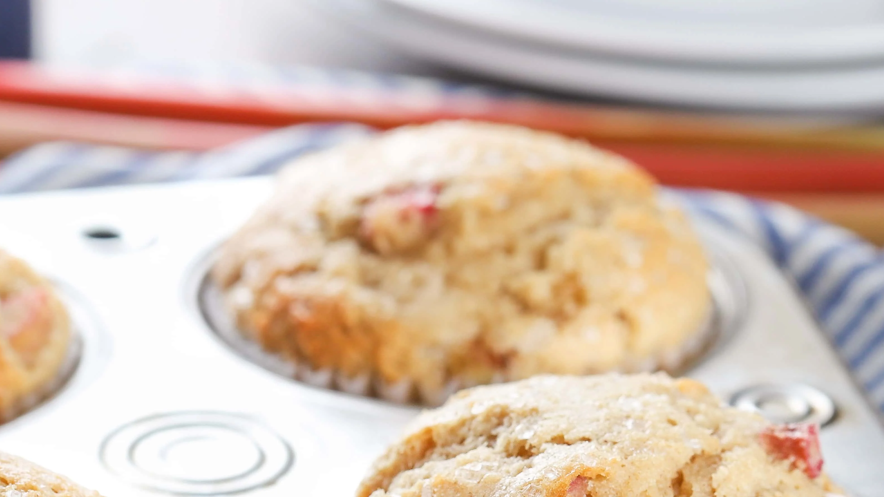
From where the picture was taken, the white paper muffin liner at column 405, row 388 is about 37.9 cm away.
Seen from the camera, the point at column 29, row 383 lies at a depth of 37.3 cm.
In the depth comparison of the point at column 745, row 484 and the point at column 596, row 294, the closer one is the point at column 745, row 484.
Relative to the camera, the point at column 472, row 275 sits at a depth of 38.4 cm.
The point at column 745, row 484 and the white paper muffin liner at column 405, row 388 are 6.5 cm apart.
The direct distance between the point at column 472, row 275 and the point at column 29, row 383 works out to 6.4 cm.
